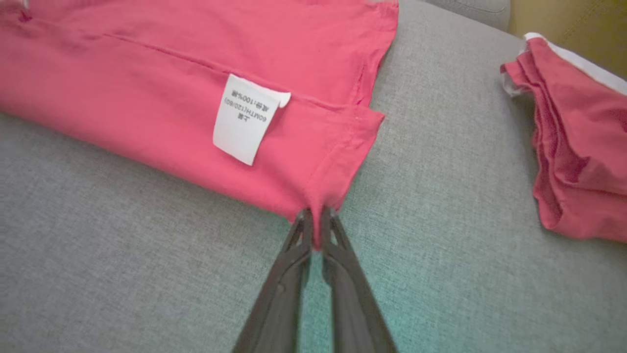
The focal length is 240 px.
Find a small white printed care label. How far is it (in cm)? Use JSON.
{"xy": [245, 117], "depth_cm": 12.5}
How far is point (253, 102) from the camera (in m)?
0.12
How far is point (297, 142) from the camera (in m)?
0.13
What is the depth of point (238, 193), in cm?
12.2
